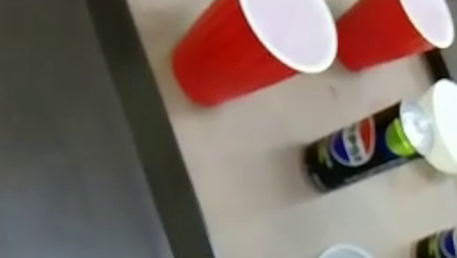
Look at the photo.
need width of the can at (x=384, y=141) about 4.6 cm
